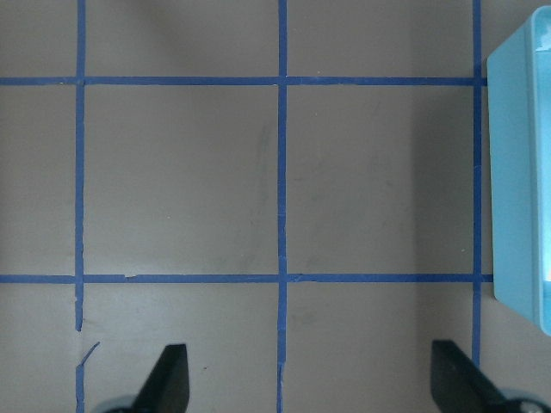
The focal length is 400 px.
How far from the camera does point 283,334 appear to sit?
49.1 cm

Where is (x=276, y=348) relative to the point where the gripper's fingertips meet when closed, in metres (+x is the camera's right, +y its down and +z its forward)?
(-0.012, 0.116, 0.331)

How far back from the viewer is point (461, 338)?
0.493 metres

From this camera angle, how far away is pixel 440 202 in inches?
19.26

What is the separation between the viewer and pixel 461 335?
49.3 centimetres

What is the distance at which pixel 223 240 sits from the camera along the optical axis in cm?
48.8

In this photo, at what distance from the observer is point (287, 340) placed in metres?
0.491

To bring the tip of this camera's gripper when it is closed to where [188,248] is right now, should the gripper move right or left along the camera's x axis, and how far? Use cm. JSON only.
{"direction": "left", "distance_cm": 11.9}

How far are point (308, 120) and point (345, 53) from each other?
92mm

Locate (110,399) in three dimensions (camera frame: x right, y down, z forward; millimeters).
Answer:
(-205, 238, 491)

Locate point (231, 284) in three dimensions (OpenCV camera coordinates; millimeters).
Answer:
(-56, 95, 489)

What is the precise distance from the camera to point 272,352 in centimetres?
49.1

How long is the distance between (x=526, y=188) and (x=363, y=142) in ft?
0.590

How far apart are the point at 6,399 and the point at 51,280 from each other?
0.161m

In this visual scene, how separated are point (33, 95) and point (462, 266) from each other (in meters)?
0.562

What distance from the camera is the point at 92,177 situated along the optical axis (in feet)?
1.588

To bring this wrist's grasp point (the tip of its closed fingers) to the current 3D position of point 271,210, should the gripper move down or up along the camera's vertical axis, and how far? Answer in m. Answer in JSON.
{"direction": "up", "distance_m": 0.053}

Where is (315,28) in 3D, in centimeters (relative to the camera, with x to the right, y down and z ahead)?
(4.6, -21.5, 48.3)

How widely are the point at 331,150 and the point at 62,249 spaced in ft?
1.145

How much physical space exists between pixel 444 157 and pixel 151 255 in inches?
14.78

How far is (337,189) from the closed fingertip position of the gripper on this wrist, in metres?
0.342

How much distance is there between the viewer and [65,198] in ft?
1.588
